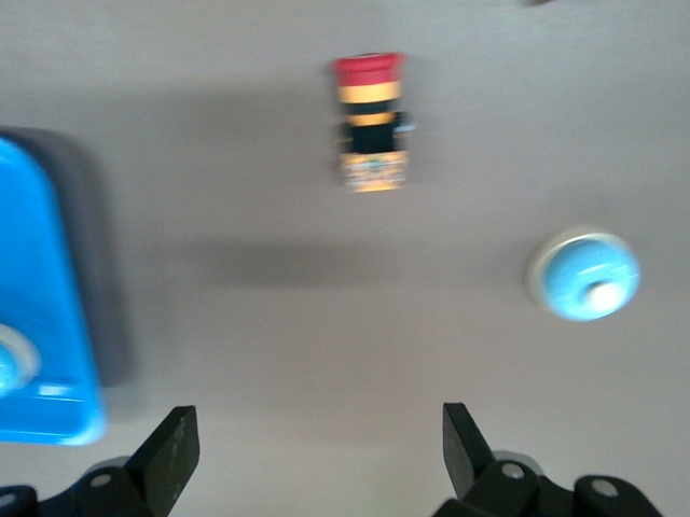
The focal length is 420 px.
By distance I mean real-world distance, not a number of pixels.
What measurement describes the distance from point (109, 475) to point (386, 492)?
0.37 metres

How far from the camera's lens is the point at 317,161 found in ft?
0.91

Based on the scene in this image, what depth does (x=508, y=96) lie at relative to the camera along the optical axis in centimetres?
25.8

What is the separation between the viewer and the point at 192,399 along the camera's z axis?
37.0 centimetres

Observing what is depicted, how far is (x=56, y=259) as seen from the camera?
0.28 metres

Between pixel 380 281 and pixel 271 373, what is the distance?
4.98 inches

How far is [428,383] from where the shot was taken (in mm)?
353

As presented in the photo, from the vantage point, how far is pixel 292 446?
15.34 inches

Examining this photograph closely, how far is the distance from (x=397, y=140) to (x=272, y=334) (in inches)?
7.22

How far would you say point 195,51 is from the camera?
0.25 metres

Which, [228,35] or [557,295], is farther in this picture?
[557,295]

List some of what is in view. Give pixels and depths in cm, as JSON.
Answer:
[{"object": "red push button", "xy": [372, 121], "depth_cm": 24.0}, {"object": "blue bell", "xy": [582, 273], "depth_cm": 27.0}]

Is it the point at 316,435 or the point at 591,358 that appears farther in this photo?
the point at 316,435

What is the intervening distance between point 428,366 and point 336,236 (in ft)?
0.45

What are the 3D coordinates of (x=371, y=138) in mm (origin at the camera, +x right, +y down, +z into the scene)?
(14, -71, 244)

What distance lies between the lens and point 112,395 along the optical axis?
1.222ft

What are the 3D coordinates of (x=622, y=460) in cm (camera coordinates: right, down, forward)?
(25.4, 18.6, 38.2)

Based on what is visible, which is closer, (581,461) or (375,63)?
(375,63)
